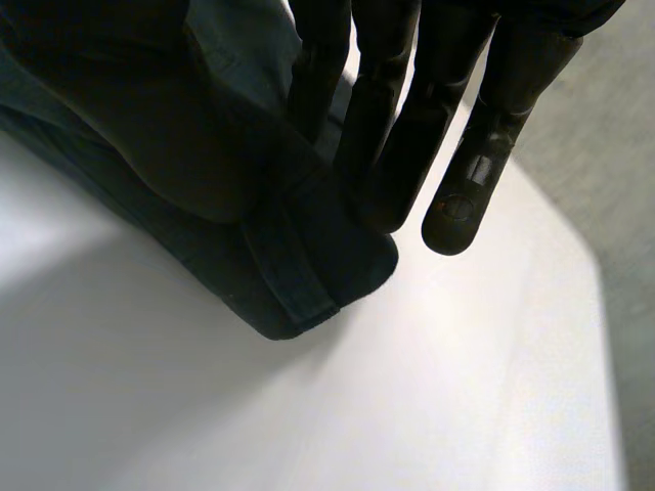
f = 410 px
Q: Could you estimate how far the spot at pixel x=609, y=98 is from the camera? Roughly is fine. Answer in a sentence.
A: The camera is 527 millimetres from the spot at pixel x=609, y=98.
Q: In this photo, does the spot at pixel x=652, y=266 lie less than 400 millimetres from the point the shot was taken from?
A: no
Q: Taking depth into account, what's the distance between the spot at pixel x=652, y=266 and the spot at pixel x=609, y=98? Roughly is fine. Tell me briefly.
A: Best guess: 252 millimetres.
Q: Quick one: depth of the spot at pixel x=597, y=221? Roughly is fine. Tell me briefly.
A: 591 millimetres or so.
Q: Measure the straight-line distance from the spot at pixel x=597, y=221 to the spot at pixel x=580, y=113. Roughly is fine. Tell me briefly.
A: Estimated: 161 millimetres.
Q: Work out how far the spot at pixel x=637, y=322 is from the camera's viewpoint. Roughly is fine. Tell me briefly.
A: 620 millimetres from the camera.
